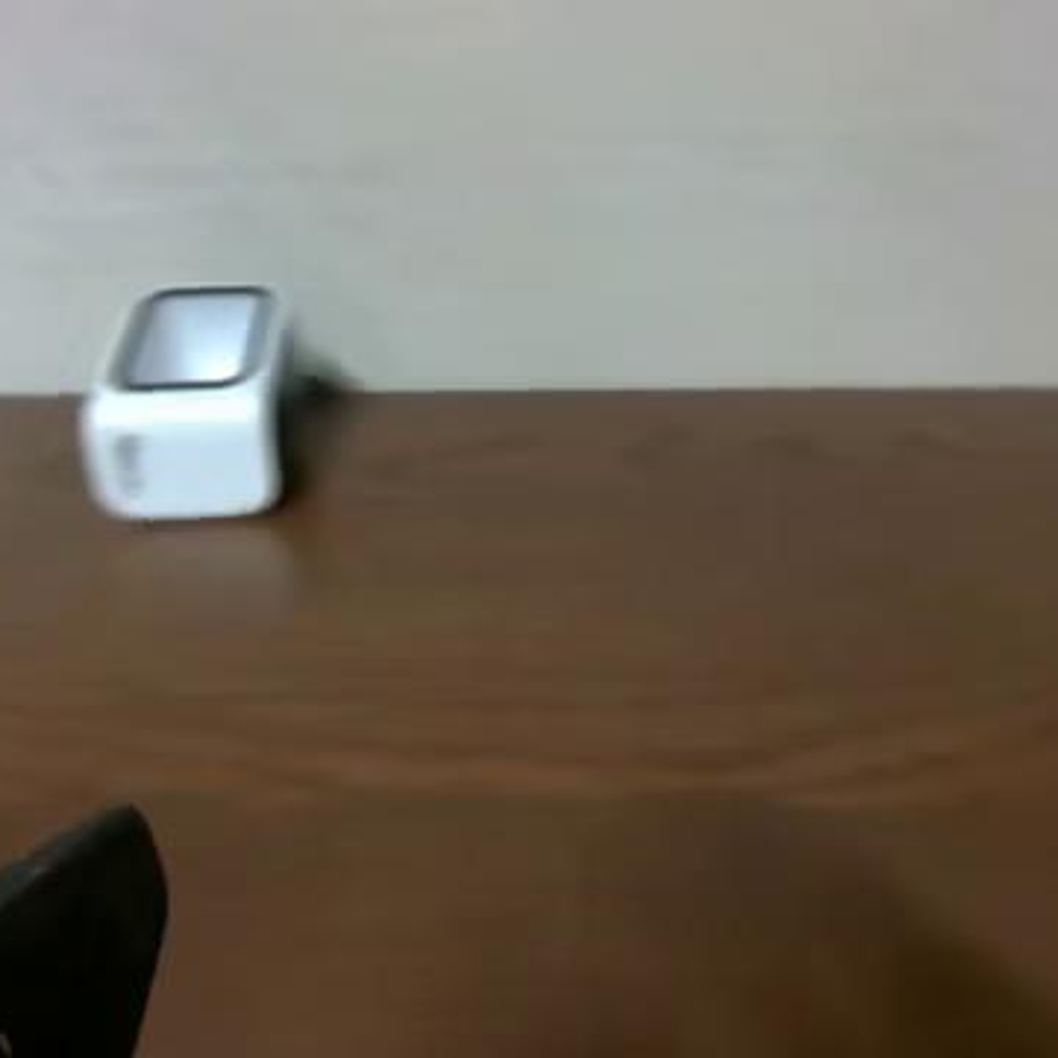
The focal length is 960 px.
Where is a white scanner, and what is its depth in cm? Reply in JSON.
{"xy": [189, 404], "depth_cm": 43.7}
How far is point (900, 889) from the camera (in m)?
0.286
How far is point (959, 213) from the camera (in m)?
0.543
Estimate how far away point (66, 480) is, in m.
0.514
